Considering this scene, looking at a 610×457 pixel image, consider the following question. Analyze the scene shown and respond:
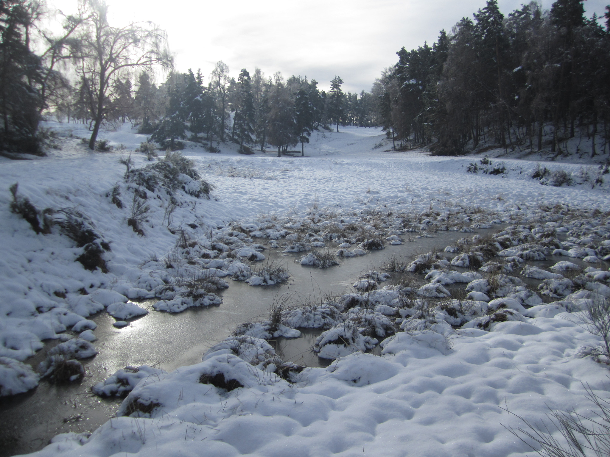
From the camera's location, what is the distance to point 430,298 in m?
5.31

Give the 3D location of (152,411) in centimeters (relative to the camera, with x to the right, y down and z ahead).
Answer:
(-128, 152, 270)

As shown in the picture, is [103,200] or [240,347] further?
[103,200]

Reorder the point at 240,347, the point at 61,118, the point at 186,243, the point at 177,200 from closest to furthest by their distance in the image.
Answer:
the point at 240,347, the point at 186,243, the point at 177,200, the point at 61,118

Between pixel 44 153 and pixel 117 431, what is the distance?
12788 millimetres

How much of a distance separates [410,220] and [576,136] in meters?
23.9

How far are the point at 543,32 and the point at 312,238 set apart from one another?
25676 millimetres

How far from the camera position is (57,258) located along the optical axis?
5.27 metres

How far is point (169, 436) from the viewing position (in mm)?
2350

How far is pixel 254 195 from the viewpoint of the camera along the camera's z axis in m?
14.2

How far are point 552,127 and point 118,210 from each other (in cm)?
3516

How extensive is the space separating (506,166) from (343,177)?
34.0 feet

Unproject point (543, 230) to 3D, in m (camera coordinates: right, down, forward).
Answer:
(7.13, 0.05, 9.69)

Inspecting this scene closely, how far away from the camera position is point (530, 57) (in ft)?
78.0

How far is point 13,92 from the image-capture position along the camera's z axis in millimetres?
10656

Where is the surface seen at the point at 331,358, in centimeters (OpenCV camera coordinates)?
(31, 155, 384)

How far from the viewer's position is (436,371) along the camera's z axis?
3367 mm

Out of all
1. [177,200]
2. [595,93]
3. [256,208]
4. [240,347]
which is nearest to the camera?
[240,347]

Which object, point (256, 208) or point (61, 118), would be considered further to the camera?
point (61, 118)

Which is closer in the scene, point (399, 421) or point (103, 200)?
point (399, 421)

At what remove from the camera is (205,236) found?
871cm

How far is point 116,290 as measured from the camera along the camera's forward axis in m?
5.32

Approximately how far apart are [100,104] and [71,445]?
16.1 m
